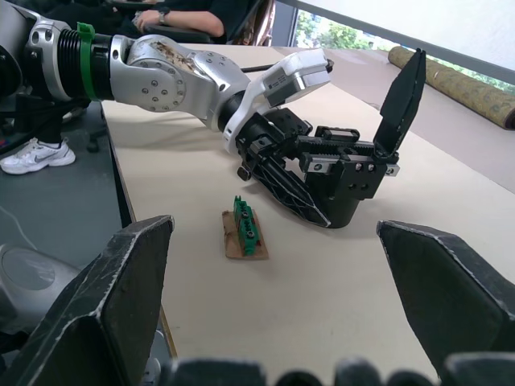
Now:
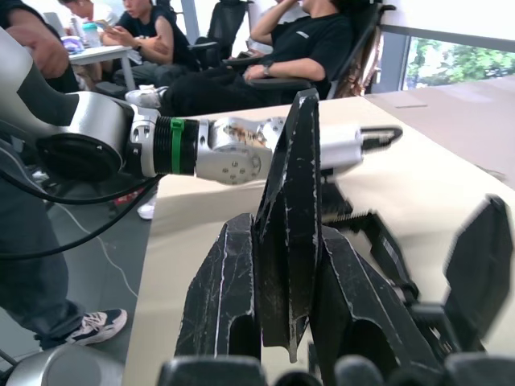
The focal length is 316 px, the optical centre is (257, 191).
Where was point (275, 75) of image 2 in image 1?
[172, 24]
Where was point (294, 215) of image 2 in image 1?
moved
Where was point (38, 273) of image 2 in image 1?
out of view
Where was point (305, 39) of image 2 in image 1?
out of view
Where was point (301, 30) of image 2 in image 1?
out of view
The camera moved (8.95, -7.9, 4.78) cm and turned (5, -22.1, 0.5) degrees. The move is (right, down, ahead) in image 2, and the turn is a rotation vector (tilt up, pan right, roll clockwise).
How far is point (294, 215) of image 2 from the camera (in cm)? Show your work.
Same point in image 1: it moved, so can't triangulate
Estimated depth ≈ 6.9 cm
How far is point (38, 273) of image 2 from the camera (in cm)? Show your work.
Same point in image 1: out of view, so can't triangulate
Estimated depth ≈ 80.4 cm
